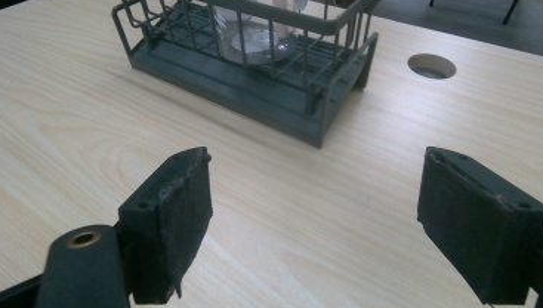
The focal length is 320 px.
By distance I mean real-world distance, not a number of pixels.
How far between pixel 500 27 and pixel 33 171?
2202 mm

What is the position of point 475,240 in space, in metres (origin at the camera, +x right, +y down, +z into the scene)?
(0.047, 0.020, 0.073)

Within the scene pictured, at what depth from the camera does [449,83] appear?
0.312 metres

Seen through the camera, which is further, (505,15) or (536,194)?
(505,15)

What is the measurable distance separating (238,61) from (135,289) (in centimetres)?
21.0

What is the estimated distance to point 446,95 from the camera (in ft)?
0.984

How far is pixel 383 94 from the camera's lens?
0.304 m

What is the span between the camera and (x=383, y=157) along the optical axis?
0.250 m

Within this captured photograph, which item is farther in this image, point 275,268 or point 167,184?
point 275,268

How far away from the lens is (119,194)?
0.773ft

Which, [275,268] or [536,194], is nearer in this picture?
[275,268]

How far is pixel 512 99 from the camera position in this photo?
29.2cm

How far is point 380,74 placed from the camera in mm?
326

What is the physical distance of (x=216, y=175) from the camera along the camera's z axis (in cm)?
24.5

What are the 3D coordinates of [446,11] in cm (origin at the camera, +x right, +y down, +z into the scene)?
(105.6, -86.5, 186.7)

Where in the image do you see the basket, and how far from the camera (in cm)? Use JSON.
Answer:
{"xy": [320, 107], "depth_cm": 25.9}

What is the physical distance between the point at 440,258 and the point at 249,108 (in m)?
0.180

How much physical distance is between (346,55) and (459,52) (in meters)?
0.176
